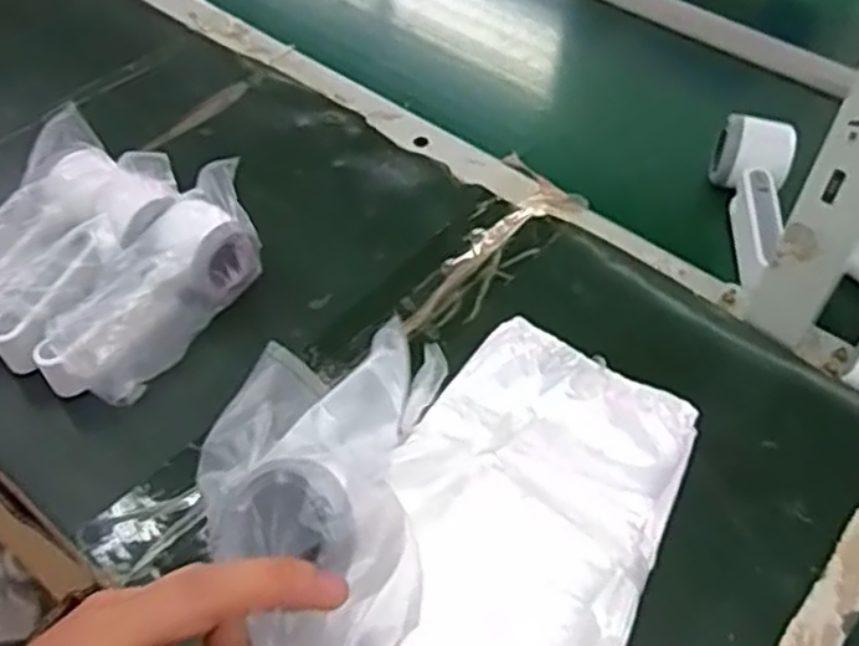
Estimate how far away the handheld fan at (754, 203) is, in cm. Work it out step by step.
Edge pixels: (770, 119), (742, 287)
Real size ≈ 13.2 cm
Size in the image = √((770 − 742)² + (287 − 119)²) = 170 px
Focal length ≈ 840 px
Distance from the camera = focal length × real size ÷ size in the image = 840 × 13.2 ÷ 170 = 65.2 cm
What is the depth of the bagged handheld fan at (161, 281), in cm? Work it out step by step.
Edge pixels: (237, 159), (36, 365)
Real size ≈ 19.8 cm
Size in the image = √((237 − 36)² + (365 − 159)²) = 288 px
Distance from the camera = focal length × real size ÷ size in the image = 840 × 19.8 ÷ 288 = 57.8 cm
